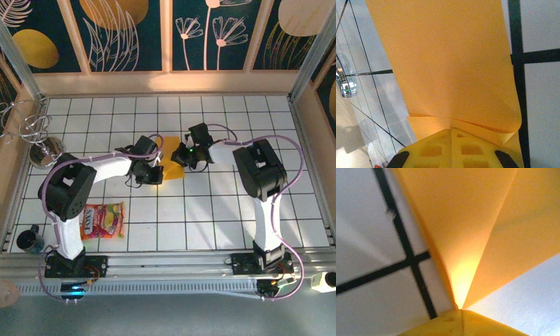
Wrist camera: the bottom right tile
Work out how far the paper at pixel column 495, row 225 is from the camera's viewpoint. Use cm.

9.0 centimeters

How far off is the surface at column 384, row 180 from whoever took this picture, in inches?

2.8 inches

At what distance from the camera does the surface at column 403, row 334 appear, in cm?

6.8 centimeters

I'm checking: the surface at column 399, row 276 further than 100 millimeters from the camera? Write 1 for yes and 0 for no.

0

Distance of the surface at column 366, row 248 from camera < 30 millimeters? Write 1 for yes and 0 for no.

0

